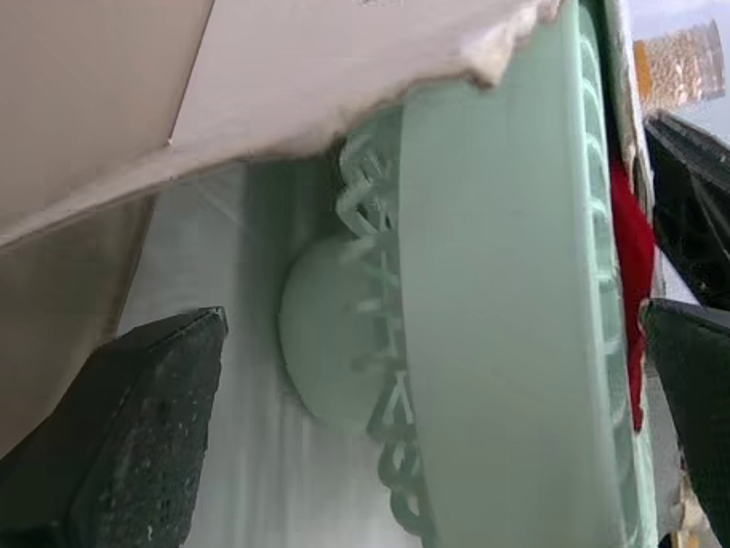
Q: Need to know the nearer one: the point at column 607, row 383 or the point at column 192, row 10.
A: The point at column 607, row 383.
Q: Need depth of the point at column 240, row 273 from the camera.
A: Approx. 14.2 cm.
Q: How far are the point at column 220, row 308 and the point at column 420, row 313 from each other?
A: Approx. 3.8 cm.
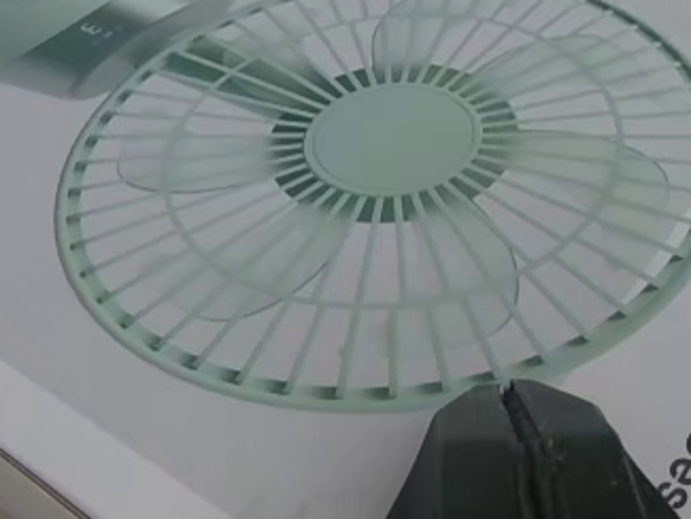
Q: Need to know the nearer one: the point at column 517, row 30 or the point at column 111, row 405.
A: The point at column 111, row 405.
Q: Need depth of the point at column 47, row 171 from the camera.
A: Approx. 15.4 cm.
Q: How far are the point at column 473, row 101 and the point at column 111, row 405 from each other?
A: Approx. 8.0 cm.
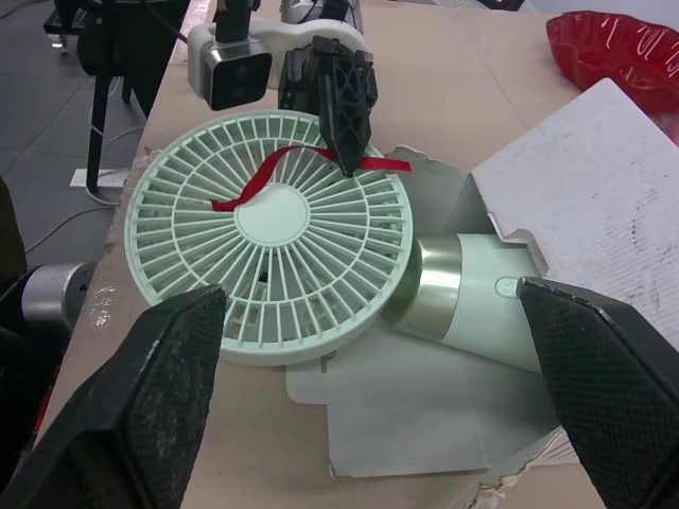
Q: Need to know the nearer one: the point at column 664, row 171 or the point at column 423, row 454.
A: The point at column 664, row 171.
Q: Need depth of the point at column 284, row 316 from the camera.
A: Approx. 19.7 cm.
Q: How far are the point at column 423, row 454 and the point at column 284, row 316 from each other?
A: Approx. 10.7 cm.
